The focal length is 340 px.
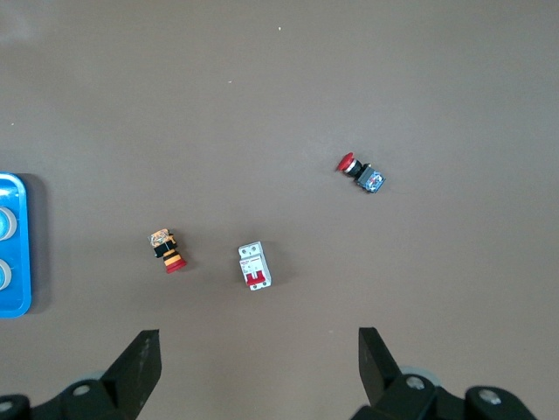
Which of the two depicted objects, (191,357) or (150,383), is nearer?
(150,383)

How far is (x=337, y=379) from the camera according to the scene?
0.64 metres

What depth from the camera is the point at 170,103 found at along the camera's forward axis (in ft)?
1.99

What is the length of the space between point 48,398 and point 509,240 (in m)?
0.93

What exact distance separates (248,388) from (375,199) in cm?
43.0

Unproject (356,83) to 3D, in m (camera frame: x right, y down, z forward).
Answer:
(0.134, -0.226, 0.598)

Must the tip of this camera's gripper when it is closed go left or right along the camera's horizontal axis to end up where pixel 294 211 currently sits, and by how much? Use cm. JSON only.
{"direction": "right", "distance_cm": 3.5}

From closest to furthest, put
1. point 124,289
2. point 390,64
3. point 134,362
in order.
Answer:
1. point 134,362
2. point 390,64
3. point 124,289

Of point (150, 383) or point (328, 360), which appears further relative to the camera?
point (328, 360)

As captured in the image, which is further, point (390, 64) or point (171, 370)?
point (171, 370)

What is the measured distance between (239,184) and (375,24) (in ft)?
1.21

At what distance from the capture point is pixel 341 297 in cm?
62.9

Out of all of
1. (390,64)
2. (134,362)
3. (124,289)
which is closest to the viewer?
(134,362)

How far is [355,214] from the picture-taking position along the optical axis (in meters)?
0.62

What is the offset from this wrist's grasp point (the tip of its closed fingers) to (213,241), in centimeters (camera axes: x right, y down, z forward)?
(-11.4, -0.5, 46.0)

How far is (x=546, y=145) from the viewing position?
60.0 cm

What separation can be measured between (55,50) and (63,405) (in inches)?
27.57

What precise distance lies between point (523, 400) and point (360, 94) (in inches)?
25.60

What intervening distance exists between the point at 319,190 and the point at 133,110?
14.41 inches

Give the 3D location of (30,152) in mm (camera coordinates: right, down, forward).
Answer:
(-463, -108, 616)

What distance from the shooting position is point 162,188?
61.8cm

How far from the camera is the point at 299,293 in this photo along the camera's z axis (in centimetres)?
62.9

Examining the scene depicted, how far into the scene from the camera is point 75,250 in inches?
24.77

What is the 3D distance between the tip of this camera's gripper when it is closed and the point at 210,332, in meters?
0.52

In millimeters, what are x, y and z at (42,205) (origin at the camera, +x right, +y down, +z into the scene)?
(-445, -11, 623)

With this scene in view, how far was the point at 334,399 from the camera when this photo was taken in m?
0.64

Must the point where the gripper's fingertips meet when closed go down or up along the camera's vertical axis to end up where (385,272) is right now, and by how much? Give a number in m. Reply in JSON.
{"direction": "down", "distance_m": 0.053}
